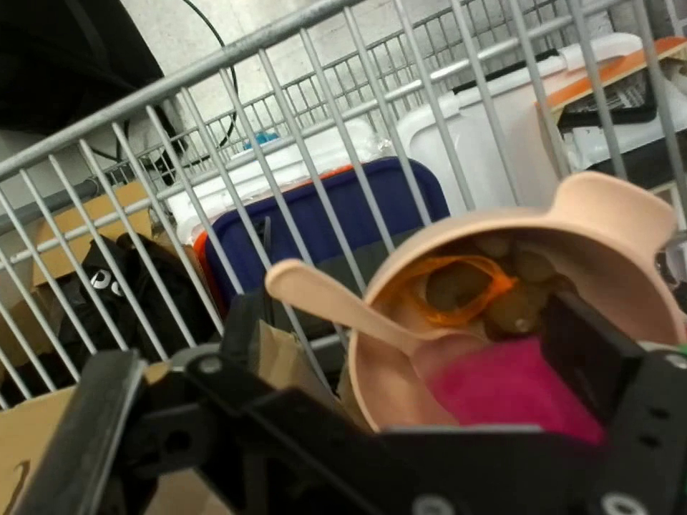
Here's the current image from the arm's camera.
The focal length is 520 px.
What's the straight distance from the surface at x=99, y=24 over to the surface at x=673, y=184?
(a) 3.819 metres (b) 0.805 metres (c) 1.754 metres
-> (b)
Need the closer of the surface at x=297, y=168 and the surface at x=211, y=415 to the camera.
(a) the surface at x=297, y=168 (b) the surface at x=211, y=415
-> (b)
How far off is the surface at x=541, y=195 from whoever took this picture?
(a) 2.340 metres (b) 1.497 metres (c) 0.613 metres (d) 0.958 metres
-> (c)
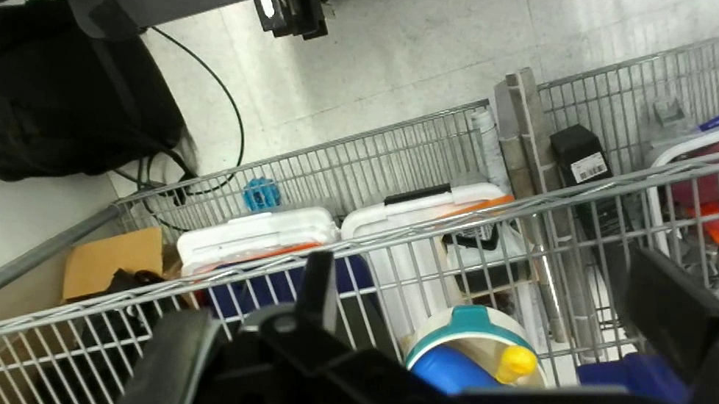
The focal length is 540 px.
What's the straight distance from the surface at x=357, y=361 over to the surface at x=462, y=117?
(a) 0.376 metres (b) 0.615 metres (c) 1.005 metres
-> (c)
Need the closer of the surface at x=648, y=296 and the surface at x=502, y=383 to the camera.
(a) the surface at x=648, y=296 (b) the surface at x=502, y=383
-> (a)
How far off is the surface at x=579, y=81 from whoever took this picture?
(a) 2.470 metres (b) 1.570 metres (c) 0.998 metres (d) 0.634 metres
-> (c)
